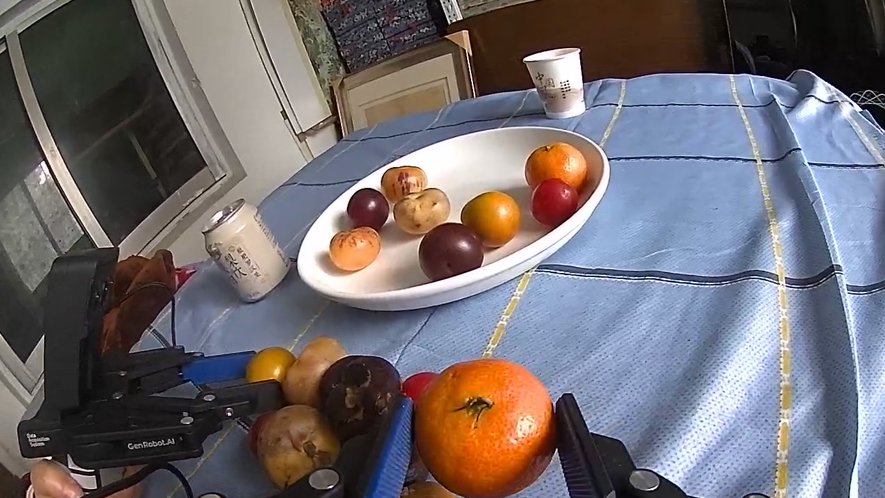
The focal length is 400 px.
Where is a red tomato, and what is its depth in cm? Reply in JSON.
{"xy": [553, 201], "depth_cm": 25.6}
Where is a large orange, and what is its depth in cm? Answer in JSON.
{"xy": [485, 424], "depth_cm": 10.6}
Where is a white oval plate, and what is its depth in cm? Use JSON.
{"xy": [463, 166], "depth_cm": 39.3}
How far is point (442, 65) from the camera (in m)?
1.24
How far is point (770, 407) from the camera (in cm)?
14.1
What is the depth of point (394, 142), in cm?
59.9
